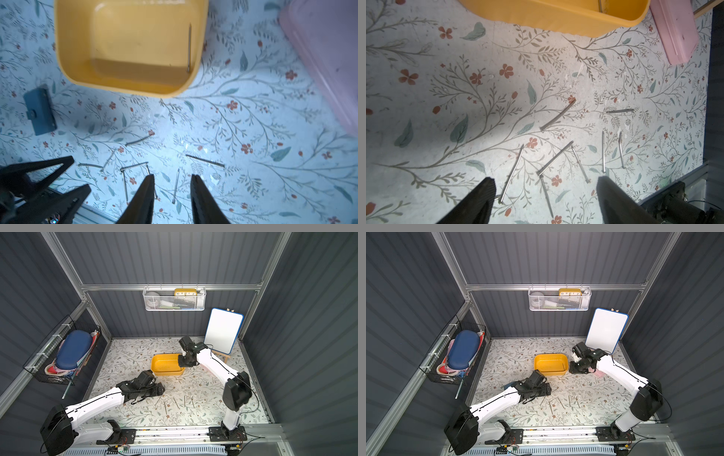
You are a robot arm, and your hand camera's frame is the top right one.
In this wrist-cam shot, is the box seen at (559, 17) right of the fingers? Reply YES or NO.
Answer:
YES
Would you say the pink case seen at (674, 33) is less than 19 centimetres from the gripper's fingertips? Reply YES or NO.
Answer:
NO
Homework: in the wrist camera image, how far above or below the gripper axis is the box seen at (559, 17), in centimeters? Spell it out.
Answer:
Eleven centimetres up
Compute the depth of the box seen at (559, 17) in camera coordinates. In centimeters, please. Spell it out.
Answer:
Fourteen centimetres
